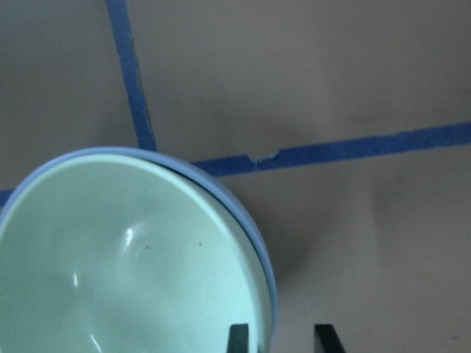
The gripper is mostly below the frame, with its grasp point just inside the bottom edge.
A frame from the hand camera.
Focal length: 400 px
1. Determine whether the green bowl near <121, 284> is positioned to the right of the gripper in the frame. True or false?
false
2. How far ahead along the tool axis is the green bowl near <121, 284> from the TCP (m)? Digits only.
0.052
